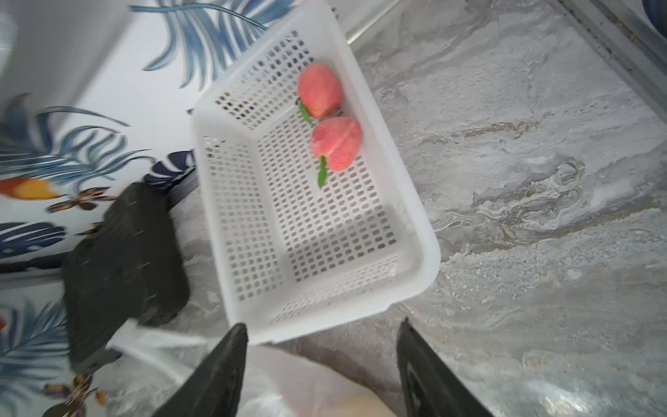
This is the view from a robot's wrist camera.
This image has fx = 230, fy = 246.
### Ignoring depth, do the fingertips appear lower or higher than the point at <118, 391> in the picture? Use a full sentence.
In the picture, the fingertips appear higher than the point at <118, 391>.

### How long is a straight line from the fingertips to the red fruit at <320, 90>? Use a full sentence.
Right now, the red fruit at <320, 90> is 31.2 centimeters from the gripper tips.

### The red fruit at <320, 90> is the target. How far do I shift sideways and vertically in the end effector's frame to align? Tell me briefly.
You'd move 0.7 centimeters to the left and 7.4 centimeters up.

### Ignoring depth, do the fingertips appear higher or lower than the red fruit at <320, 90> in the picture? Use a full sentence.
In the picture, the fingertips appear lower than the red fruit at <320, 90>.

